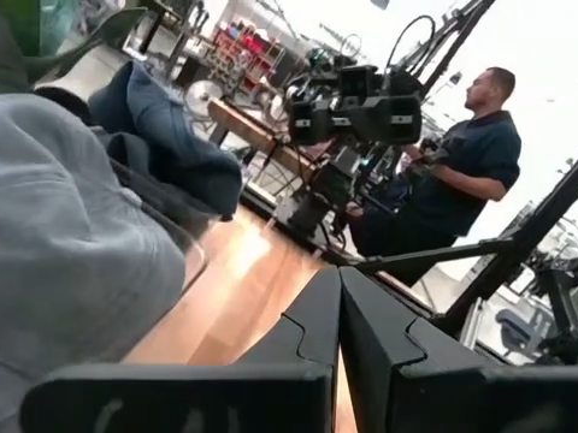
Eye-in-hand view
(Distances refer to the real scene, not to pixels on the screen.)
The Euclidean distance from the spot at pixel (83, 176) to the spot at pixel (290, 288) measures 37.2 centimeters.
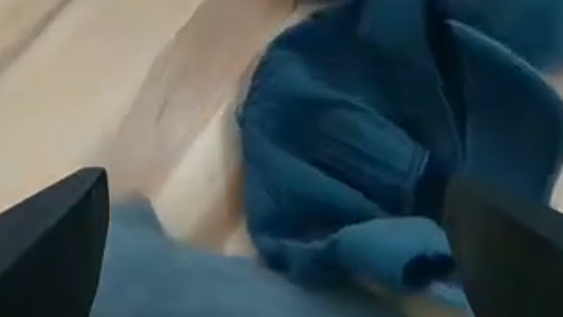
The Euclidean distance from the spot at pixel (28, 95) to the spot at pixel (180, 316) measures 12.8 centimeters.
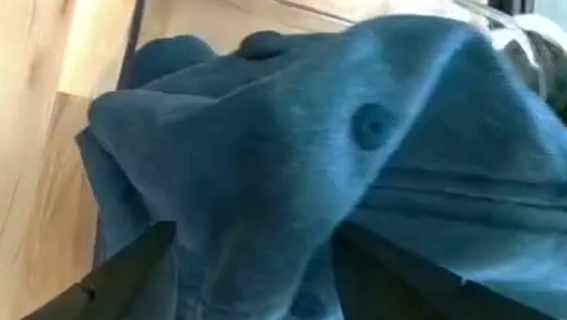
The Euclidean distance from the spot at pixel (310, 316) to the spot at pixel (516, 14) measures 32.0 centimeters.
